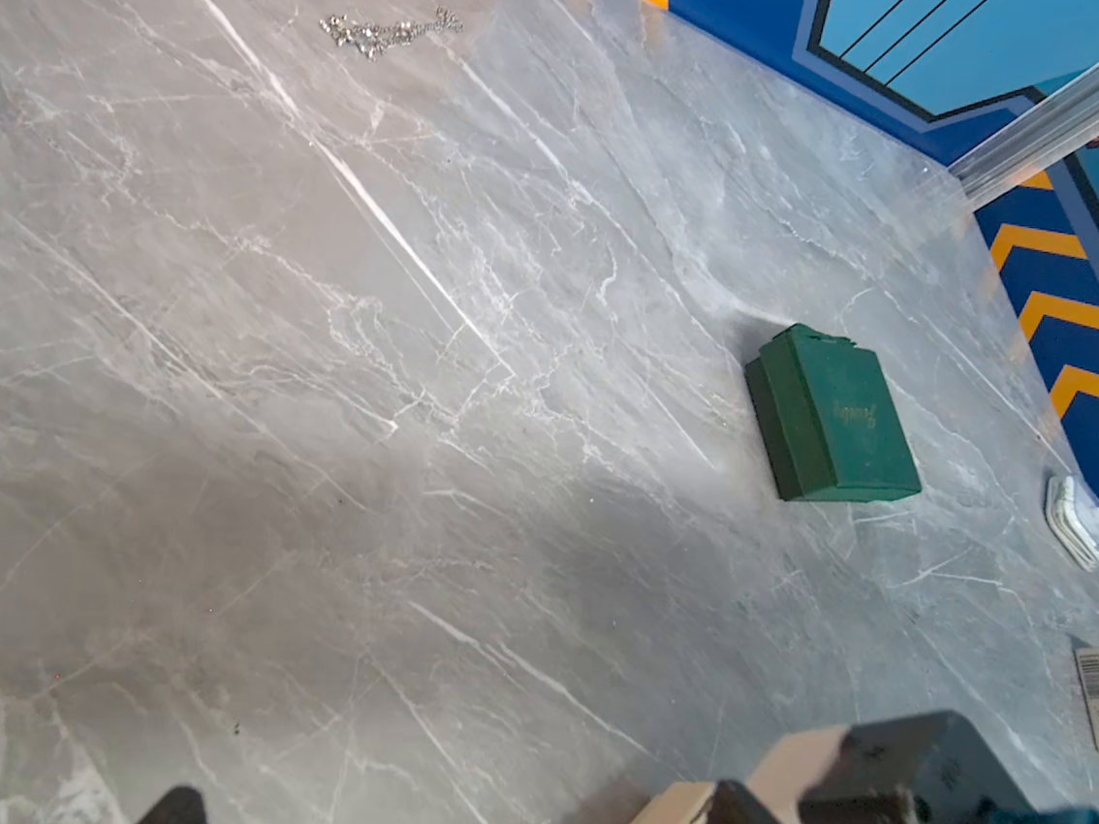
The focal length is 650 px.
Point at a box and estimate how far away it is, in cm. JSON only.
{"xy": [839, 454], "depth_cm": 34.5}
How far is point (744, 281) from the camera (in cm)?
42.8
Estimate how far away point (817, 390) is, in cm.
35.7
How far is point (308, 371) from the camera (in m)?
0.255
